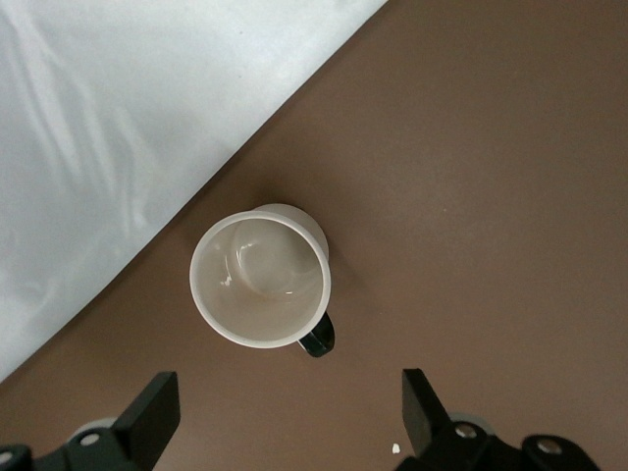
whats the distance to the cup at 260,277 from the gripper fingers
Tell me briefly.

Straight-line range from the fingertips to the cup at 260,277: 7.1 in.

